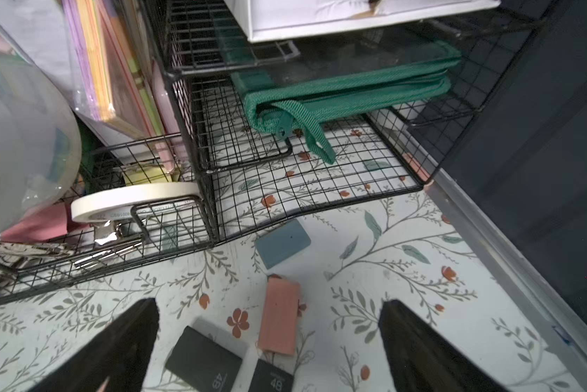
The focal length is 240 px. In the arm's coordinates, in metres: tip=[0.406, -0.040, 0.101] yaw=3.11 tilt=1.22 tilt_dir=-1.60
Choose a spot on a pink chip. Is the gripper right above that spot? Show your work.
Pink chip: pixel (279, 321)
Spot straight below the gripper: (273, 352)
Error right in the picture ≈ 0.004 m
Error up in the picture ≈ 0.016 m
Picture right, in the arm's axes = (cos(yaw), sin(yaw)) = (cos(3.11), sin(3.11)) = (-1.000, 0.032)
Picture up, in the arm's axes = (-sin(yaw), cos(yaw)) = (-0.032, -1.000)
Move = error right * picture right + error up * picture up = 0.004 * (-1.000, 0.032) + 0.016 * (-0.032, -1.000) = (-0.005, -0.016) m
New position = tip + move = (0.406, -0.040) + (-0.005, -0.016) = (0.401, -0.056) m
Length of the move = sqrt((-0.005)^2 + (-0.016)^2) = 0.017 m
Lined up (within 0.02 m)? 0.017 < 0.02, so yes
